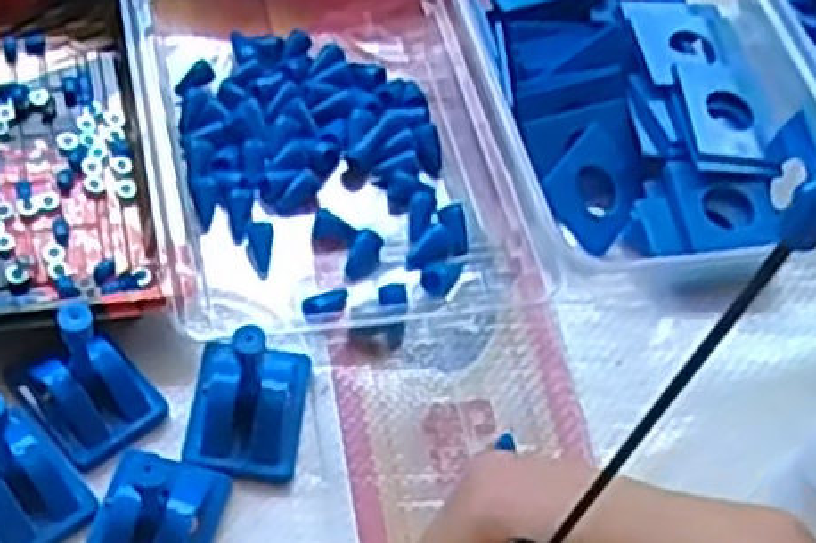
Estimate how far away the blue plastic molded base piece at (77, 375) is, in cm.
35.8
